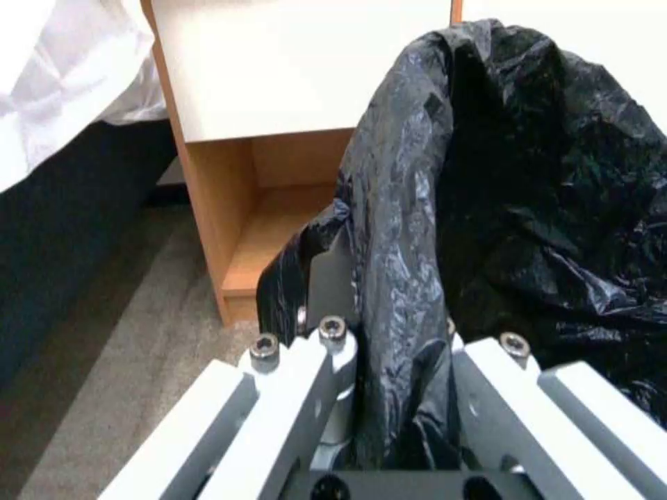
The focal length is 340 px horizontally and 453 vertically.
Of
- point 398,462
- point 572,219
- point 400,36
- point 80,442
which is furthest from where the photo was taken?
point 80,442

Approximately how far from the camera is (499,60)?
150 millimetres

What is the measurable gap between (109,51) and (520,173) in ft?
1.26

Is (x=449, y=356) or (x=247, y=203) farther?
(x=247, y=203)

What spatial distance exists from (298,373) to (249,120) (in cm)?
42.9

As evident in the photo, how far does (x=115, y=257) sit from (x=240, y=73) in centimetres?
58.1

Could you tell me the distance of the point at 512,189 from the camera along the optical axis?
0.19 metres

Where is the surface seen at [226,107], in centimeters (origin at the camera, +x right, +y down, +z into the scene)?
(-14.3, -14.4, 46.1)

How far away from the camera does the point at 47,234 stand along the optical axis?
0.38 meters

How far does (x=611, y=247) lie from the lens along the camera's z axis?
0.19m

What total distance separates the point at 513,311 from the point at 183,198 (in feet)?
3.09

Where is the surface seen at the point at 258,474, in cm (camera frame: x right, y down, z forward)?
(-1.3, 3.0, 6.0)

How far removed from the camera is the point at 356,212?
12.7 centimetres

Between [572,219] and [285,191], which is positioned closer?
[572,219]

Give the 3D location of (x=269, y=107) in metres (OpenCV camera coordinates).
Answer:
(-0.085, -0.142, 0.457)

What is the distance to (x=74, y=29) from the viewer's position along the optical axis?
30.9cm

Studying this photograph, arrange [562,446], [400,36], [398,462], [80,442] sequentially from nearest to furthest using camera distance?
[562,446], [398,462], [400,36], [80,442]

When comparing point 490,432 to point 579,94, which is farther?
point 579,94

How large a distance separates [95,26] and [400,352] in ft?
1.26

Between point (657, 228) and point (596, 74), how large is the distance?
0.240 feet

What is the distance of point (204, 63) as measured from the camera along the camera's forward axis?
0.44m

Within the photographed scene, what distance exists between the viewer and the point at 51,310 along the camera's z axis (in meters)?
0.39

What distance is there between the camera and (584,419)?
71mm
